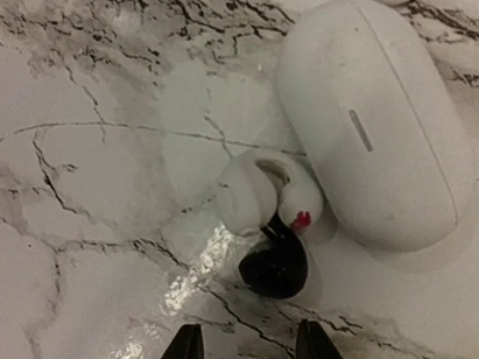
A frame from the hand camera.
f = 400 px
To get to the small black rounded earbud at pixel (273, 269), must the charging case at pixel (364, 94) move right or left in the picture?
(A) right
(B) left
B
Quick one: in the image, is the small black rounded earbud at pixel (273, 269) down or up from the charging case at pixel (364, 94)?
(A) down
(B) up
A
